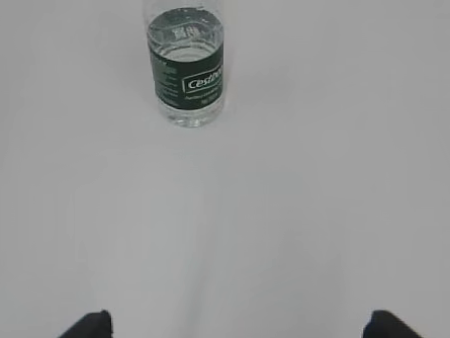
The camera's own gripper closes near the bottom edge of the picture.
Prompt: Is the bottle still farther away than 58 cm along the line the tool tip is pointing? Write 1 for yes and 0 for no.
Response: 0

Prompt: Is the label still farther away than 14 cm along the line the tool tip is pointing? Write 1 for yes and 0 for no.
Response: 1

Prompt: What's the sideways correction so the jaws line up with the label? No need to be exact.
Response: 3 cm to the left

